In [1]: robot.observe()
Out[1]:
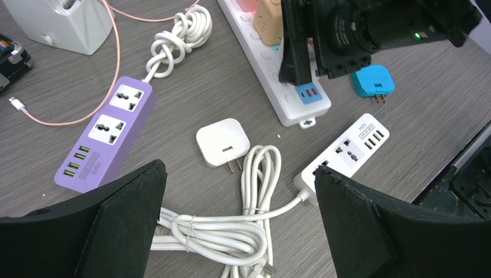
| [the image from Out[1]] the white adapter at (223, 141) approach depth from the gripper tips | 133 mm |
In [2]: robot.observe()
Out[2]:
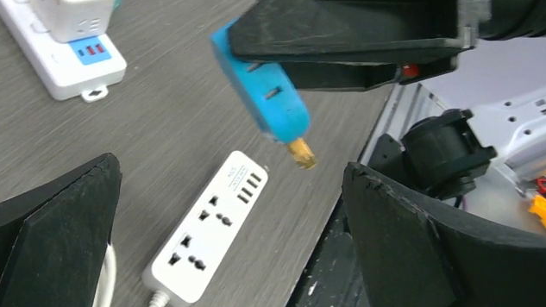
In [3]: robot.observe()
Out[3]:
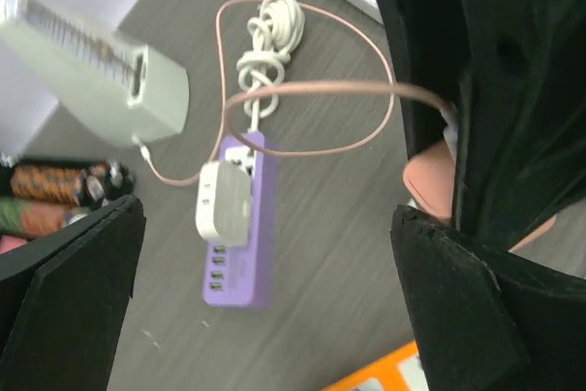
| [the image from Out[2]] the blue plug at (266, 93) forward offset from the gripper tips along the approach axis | 20 mm |
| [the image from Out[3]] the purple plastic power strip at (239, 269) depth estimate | 352 mm |
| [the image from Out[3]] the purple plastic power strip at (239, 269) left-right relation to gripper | left |
